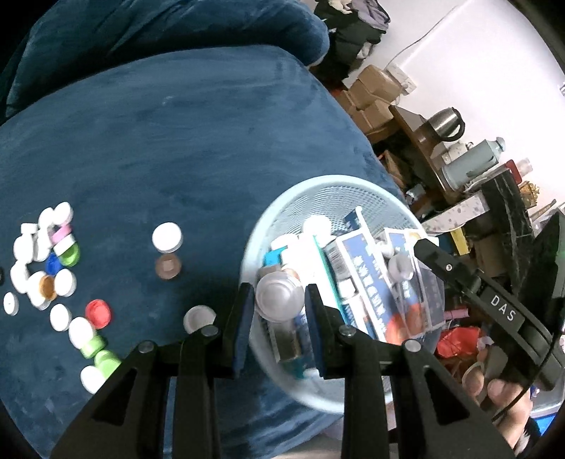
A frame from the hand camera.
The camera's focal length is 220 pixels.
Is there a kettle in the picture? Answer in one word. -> Yes
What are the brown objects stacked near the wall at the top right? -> They are cardboard boxes.
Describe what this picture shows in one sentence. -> A black gripper holds a round white cap over a white basket of boxes and other items, with more small caps scattered on dark blue fabric and a cluttered area behind.
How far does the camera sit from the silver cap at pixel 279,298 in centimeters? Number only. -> 12.1
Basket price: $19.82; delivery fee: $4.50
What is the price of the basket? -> The basket costs $19.82.
